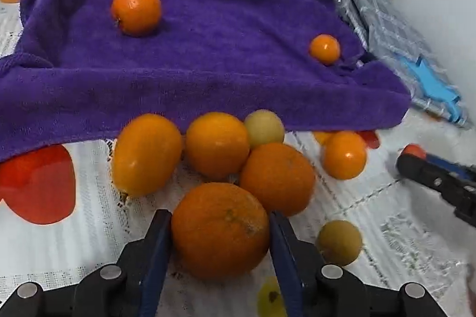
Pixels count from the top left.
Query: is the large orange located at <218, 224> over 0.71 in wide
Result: yes
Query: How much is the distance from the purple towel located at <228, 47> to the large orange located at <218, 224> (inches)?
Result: 7
